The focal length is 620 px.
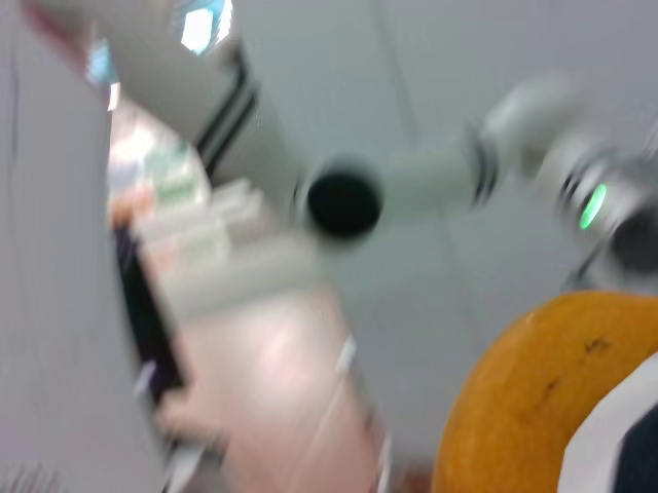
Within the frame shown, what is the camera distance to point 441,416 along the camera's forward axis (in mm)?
1762

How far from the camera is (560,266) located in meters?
1.468

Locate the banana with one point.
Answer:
(535, 402)

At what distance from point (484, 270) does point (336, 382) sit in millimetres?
748

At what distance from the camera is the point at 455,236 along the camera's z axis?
1.542m

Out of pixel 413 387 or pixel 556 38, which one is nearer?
pixel 556 38

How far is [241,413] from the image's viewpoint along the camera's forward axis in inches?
82.92

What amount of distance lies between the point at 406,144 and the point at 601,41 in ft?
1.522

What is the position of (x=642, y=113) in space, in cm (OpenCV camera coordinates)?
(62.3, -27.6, 128.0)

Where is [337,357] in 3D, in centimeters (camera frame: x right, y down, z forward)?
(0.5, 36.9, 209.6)

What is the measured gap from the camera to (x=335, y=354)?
2094 millimetres

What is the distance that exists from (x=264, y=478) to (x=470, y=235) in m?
1.085

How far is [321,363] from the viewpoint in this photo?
82.56 inches

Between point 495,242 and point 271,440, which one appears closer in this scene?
point 495,242

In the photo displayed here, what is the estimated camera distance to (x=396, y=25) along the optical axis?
4.597ft

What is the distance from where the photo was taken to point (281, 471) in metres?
2.023

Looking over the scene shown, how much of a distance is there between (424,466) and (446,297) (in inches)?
22.35
